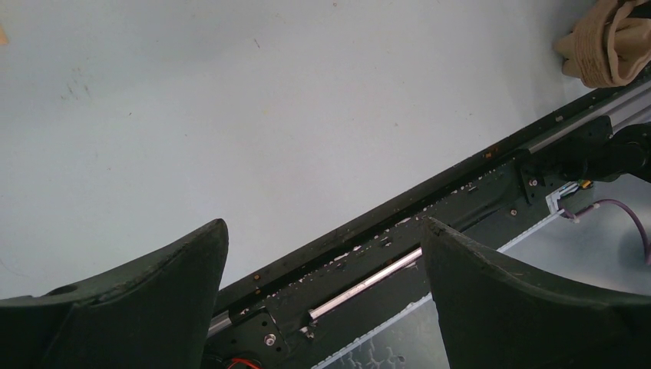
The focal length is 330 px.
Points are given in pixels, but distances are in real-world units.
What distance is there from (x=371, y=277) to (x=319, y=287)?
0.073 m

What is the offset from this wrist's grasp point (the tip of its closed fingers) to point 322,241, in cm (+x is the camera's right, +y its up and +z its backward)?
(-0.4, -5.2, -27.1)

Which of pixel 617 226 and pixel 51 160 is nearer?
pixel 51 160

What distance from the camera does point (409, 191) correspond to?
0.449 metres

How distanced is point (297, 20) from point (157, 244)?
0.973 feet

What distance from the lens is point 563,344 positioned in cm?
6.0

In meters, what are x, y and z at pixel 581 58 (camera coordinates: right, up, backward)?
(0.345, 0.172, -0.443)

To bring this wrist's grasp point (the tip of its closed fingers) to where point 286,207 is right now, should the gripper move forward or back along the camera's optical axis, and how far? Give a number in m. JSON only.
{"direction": "forward", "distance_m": 0.250}

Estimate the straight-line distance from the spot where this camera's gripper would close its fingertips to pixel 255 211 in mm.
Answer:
253

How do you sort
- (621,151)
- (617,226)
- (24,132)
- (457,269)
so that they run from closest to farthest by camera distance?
(457,269)
(24,132)
(621,151)
(617,226)

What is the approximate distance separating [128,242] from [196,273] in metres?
0.294

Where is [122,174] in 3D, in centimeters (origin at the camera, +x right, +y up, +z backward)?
(-21.4, 1.1, -34.1)

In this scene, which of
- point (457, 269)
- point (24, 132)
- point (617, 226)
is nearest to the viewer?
point (457, 269)

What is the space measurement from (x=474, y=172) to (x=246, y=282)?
35.2 centimetres

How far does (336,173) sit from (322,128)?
58 mm

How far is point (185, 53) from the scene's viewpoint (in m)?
0.345

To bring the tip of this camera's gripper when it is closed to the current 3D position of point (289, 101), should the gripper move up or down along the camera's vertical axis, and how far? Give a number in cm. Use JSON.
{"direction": "up", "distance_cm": 11.6}

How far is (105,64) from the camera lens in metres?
0.325

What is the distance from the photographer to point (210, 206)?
37.2 centimetres

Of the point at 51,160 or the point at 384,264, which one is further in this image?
the point at 384,264

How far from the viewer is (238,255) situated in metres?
0.389

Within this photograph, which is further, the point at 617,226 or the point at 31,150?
the point at 617,226

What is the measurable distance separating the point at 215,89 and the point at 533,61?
45.5 cm

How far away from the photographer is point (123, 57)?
32.9 centimetres

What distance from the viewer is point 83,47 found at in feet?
1.043

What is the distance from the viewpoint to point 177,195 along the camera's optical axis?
1.182ft

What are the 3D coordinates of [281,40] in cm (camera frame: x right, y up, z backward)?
(-5.2, 16.5, -37.3)
